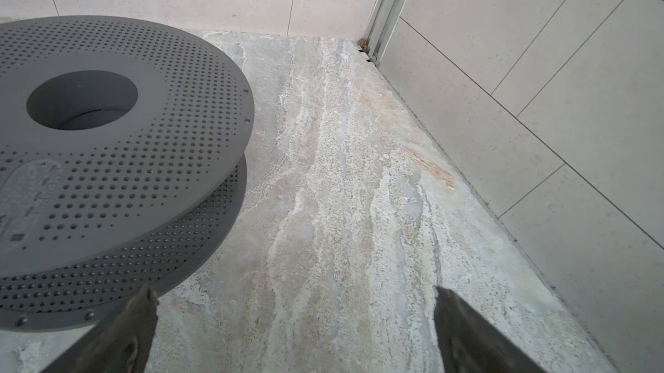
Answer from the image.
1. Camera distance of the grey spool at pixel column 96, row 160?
5.5 in.
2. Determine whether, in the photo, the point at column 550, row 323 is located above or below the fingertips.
Below.
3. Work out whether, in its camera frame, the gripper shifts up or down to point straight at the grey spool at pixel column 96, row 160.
Up.
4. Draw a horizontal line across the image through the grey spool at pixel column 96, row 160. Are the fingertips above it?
No.
